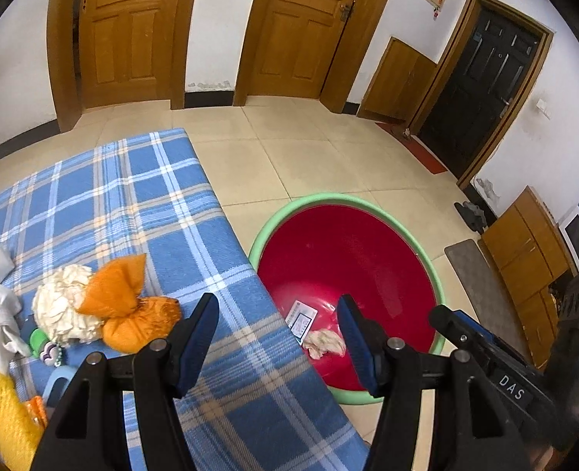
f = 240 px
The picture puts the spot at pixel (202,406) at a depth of 12.0cm.
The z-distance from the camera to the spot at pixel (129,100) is 128.5cm.
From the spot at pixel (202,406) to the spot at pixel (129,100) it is 199.7cm.
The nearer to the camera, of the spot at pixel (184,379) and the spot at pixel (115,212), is the spot at pixel (184,379).
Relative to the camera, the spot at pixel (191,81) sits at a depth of 123.7cm.
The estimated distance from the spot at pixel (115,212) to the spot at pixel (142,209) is 3.1cm.
